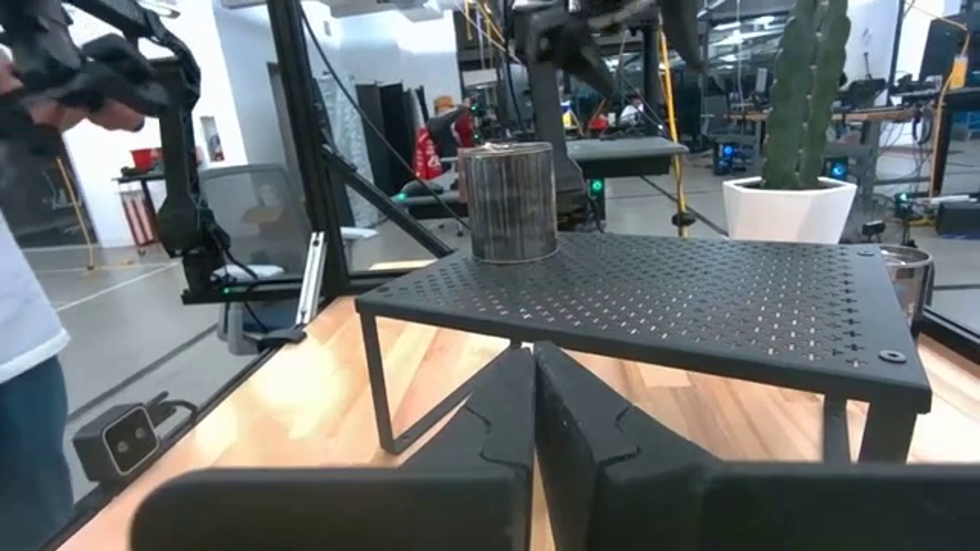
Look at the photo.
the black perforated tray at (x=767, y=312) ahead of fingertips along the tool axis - 15.0cm.
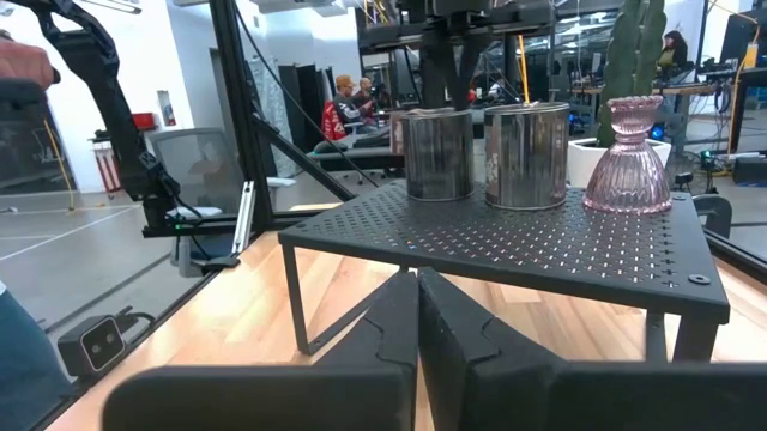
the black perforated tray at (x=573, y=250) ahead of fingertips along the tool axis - 14.5cm.
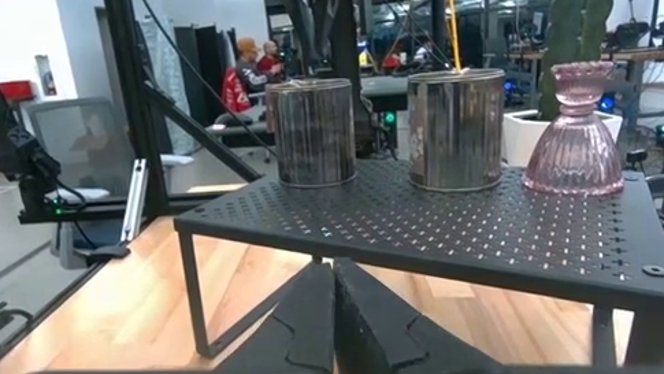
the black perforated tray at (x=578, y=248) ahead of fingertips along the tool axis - 12.4cm.
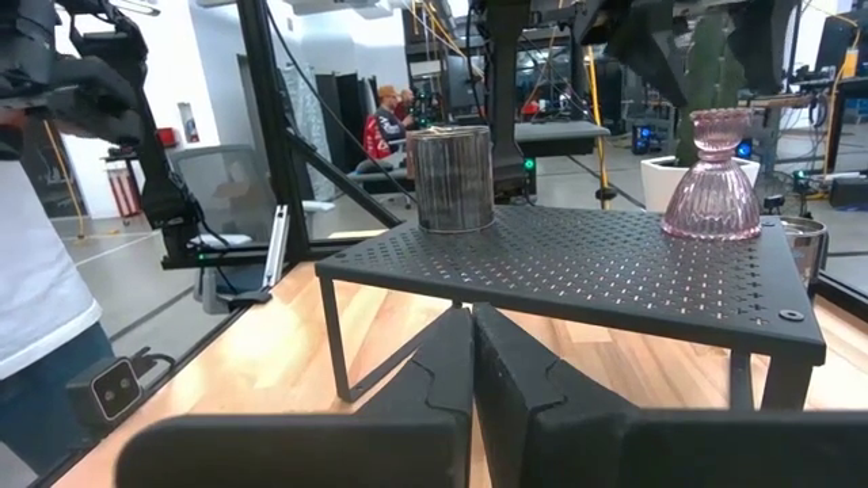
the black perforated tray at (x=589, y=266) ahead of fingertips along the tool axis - 18.1cm.
